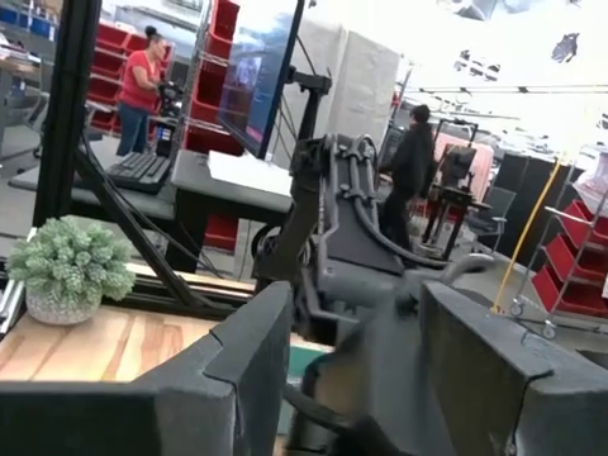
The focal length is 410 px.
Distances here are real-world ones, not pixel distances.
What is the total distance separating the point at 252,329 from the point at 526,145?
5.538 m

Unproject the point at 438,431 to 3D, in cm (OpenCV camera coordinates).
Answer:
(4.8, 7.3, 14.4)

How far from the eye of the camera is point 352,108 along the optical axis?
228.8 centimetres

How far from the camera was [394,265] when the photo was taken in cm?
29.2

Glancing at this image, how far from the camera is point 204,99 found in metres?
2.179

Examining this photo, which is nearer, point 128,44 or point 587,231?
point 587,231

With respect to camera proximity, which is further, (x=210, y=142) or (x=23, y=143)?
(x=23, y=143)

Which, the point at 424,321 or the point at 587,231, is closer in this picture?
the point at 424,321

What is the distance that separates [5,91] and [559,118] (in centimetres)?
541.0

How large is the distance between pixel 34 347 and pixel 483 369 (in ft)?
1.951

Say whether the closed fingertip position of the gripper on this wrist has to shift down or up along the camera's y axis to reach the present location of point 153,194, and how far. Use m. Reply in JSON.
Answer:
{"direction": "up", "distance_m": 0.107}

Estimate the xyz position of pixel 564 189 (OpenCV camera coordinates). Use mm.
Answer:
(2353, -349, 3641)

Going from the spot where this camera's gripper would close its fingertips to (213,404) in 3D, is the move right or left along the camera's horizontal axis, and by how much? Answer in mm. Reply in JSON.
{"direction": "left", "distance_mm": 26}

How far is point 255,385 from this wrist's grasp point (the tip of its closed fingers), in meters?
0.042

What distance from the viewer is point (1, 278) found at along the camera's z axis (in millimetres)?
610

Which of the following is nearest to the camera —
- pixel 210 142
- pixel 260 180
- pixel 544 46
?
pixel 260 180

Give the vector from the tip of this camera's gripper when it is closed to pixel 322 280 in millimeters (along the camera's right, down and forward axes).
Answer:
(-2, 13, 142)

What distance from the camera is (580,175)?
359.9cm

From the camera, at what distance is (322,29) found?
2120mm

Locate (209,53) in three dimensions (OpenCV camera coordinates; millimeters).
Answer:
(-475, -879, 2091)

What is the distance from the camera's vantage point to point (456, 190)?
15.370 ft

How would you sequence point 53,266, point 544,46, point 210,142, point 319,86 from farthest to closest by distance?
point 544,46, point 210,142, point 319,86, point 53,266

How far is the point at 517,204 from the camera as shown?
474.3cm

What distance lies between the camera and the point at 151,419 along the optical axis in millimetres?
39

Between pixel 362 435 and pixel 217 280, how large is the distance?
691 millimetres

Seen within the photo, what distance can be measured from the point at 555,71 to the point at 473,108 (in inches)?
38.68

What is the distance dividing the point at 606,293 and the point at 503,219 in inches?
61.46
